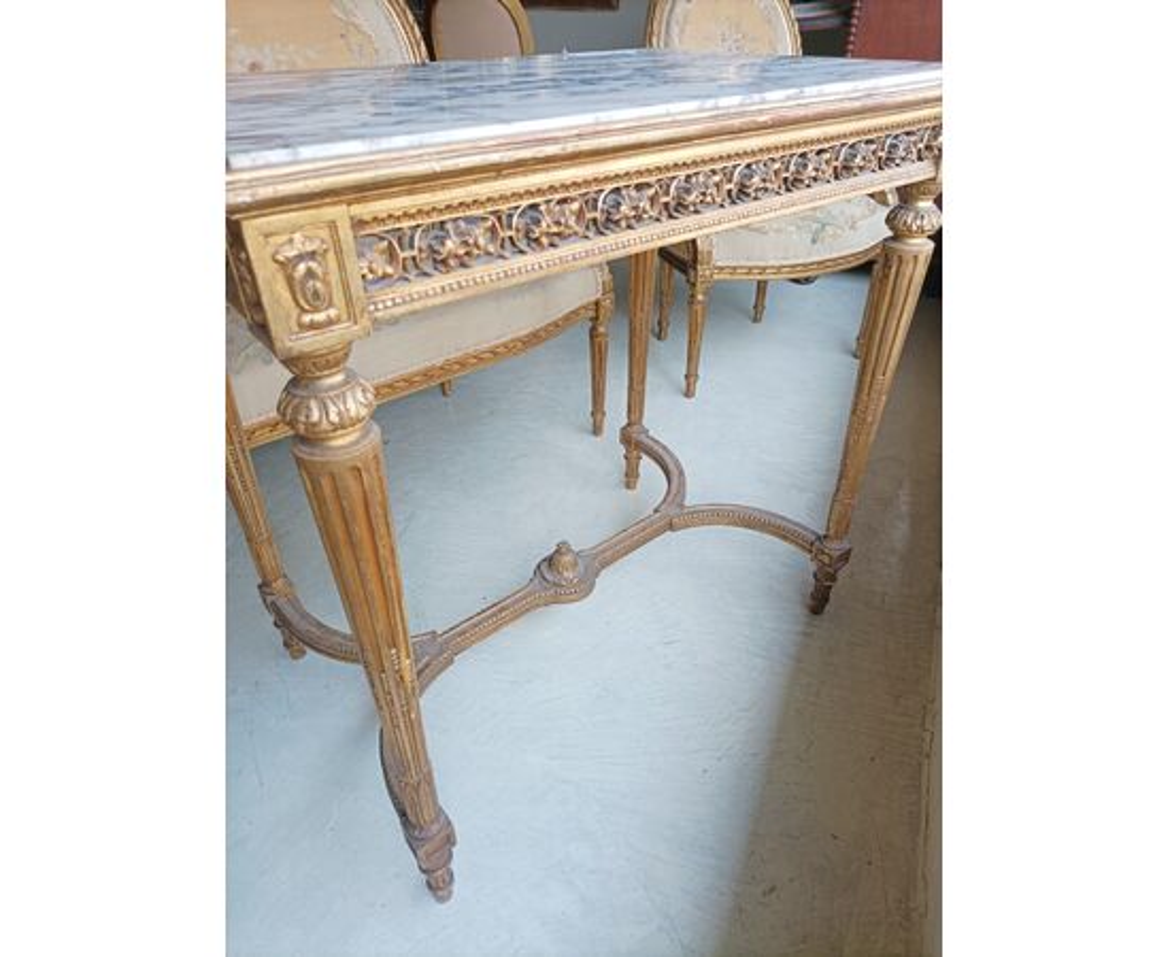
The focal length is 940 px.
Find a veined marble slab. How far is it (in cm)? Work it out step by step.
Pixel: (522, 101)
Edge pixels: (228, 120), (937, 69)
Size in pixels = √((937 - 228)² + (120 - 69)²) = 711 px
True size ≈ 74.5 cm
Depth = focal length × true size / size in pixels = 940 × 74.5 / 711 = 98.5 cm
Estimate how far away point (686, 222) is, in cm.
99.1
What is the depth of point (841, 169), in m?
1.128
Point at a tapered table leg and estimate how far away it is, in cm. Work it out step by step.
Pixel: (369, 583)
Edge pixels: (318, 358), (441, 898)
Size in pixels = √((441 - 318)² + (898 - 358)²) = 554 px
True size ≈ 54.2 cm
Depth = focal length × true size / size in pixels = 940 × 54.2 / 554 = 92.0 cm
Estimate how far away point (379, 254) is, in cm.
80.1
